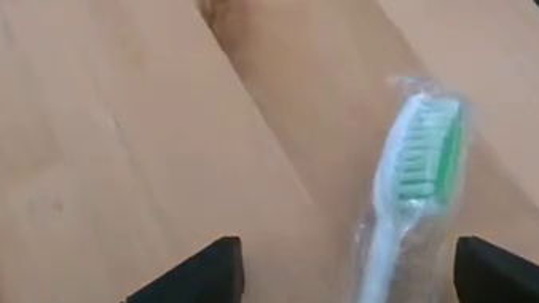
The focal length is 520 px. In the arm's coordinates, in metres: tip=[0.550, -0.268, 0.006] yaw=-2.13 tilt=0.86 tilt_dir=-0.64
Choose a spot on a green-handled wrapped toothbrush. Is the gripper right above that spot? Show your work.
Green-handled wrapped toothbrush: pixel (397, 247)
Where the gripper would land: (345, 254)
Offset right in the image ≈ 0.011 m
Offset up in the image ≈ 0.000 m
Image right, in the arm's axes = (cos(yaw), sin(yaw)) = (cos(-2.13), sin(-2.13)) = (-0.531, -0.848)
Image up, in the arm's axes = (-sin(yaw), cos(yaw)) = (0.848, -0.531)
Move = offset right × image right + offset up × image up = 0.011 × (-0.531, -0.848) + 0.000 × (0.848, -0.531) = (-0.006, -0.009) m
Target = tip + move = (0.550, -0.268) + (-0.006, -0.009) = (0.544, -0.277) m
Distance to move = √((-0.006)² + (-0.009)²) = 0.011 m
Lined up (within 0.02 m)? 0.011 < 0.02, so yes
